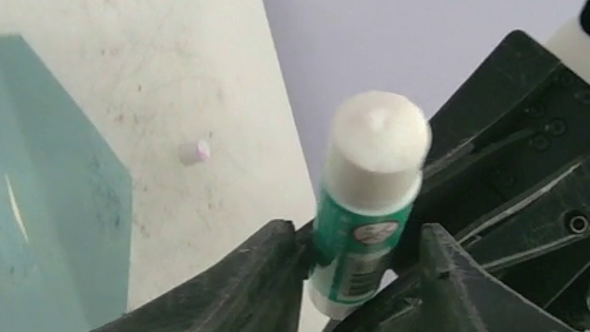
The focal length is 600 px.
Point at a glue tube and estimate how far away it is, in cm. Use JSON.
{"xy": [378, 146], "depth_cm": 10.2}
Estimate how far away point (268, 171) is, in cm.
70.5
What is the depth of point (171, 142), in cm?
53.1
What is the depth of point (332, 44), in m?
0.838
